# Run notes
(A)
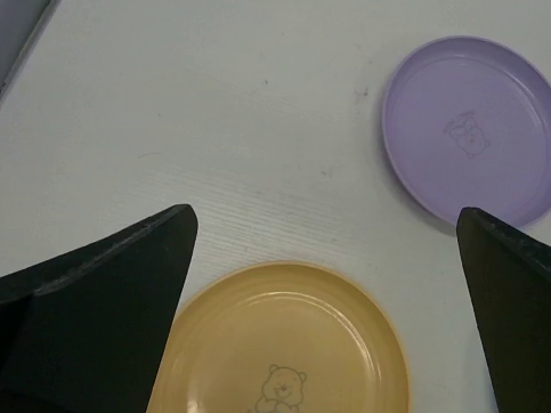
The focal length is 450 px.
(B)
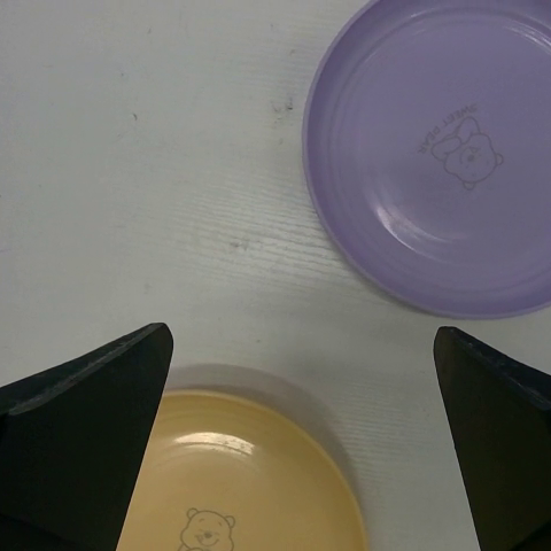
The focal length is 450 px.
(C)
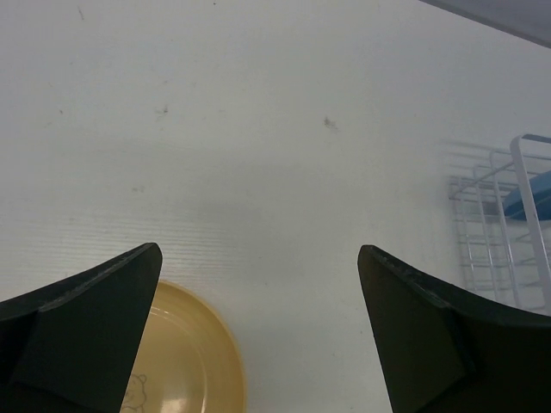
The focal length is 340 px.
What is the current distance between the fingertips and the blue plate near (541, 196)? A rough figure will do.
41 cm
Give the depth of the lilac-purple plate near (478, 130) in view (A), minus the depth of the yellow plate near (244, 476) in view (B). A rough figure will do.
18 cm
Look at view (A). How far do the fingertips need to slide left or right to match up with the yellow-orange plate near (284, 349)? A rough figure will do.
left 4 cm
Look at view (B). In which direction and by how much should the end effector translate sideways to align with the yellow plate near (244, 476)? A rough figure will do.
left 4 cm
